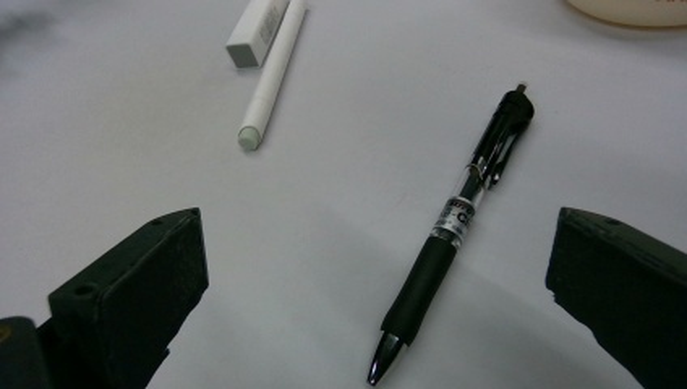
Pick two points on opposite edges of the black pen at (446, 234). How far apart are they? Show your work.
Real size ≈ 1.1 cm
Opposite edges: (434, 228), (462, 242)
Size in the image = √((462 − 434)² + (242 − 228)²) = 31 px
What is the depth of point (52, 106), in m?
0.264
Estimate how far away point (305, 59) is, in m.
0.230
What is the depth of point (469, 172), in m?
0.147
